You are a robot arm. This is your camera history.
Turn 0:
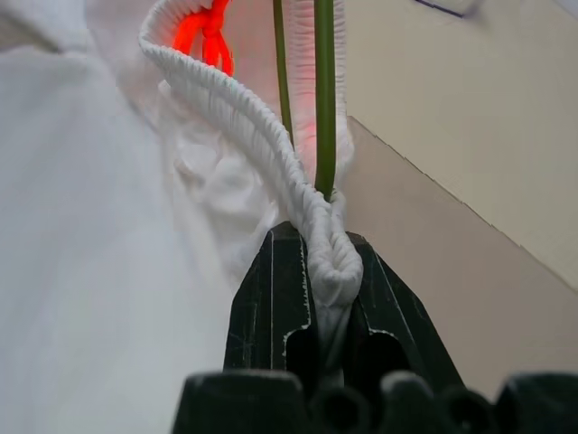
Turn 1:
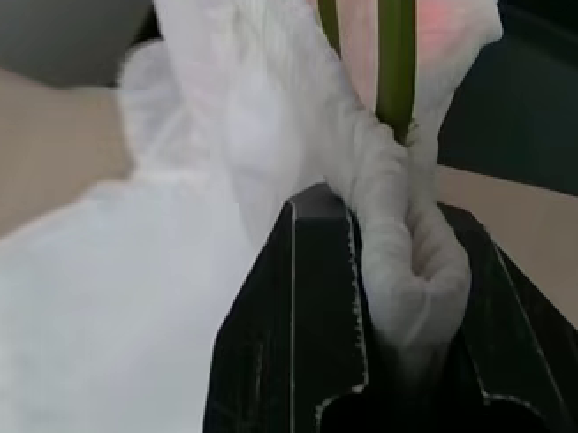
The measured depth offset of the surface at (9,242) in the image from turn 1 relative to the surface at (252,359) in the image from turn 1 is 0.313 m.
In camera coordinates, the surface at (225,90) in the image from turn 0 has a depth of 0.101 m.
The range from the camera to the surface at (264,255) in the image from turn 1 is 0.073 m.
